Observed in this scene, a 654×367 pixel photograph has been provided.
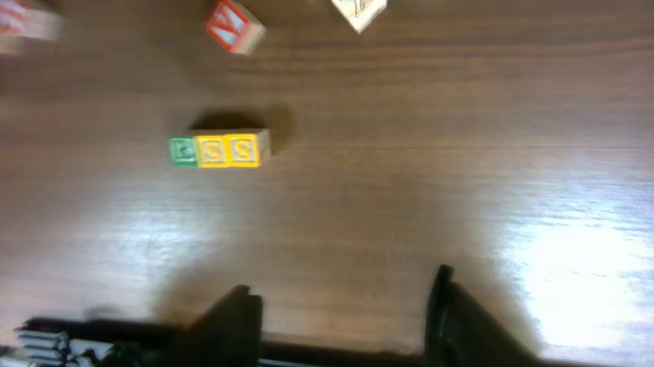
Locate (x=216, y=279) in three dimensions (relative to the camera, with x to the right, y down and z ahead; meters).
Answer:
(-0.133, 0.116, 0.397)

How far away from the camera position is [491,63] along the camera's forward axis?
0.266 meters

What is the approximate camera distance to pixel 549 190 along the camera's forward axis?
0.947 feet

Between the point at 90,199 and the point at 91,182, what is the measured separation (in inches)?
0.95

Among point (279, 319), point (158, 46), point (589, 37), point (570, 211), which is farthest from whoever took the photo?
point (158, 46)

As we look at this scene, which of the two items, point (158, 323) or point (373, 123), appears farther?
point (158, 323)

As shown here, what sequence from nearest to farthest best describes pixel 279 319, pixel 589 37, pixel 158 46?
pixel 279 319
pixel 589 37
pixel 158 46

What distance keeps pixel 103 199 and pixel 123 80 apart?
0.490ft

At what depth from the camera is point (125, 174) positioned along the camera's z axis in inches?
14.72

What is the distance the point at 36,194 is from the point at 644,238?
65.3 cm

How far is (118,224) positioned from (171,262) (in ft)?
0.261

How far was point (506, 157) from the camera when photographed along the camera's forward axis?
0.287m

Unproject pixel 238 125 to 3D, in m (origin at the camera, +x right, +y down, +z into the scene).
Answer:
(-0.087, -0.058, 0.327)

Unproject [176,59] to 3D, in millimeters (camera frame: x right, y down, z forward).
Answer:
(-146, -120, 318)

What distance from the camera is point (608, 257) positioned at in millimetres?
297

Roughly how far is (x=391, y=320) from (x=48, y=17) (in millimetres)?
439

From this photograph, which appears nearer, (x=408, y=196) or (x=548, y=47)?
(x=548, y=47)

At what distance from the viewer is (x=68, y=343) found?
17.94 inches

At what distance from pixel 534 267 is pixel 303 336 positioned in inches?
10.35

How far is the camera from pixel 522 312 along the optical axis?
0.332 m

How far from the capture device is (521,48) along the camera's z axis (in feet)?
0.847

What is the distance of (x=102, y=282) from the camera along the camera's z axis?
1.442 ft

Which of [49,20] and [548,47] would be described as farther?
[49,20]
